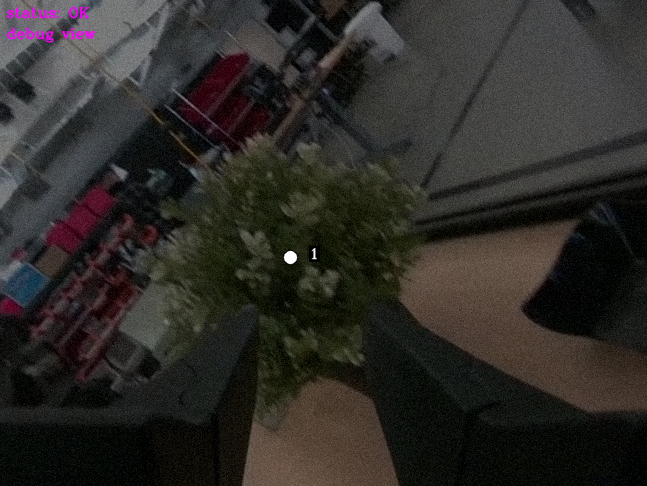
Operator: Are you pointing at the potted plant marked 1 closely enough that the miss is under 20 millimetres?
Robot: no
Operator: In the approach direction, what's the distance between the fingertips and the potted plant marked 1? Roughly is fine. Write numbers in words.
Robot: one hundred thirty-eight millimetres
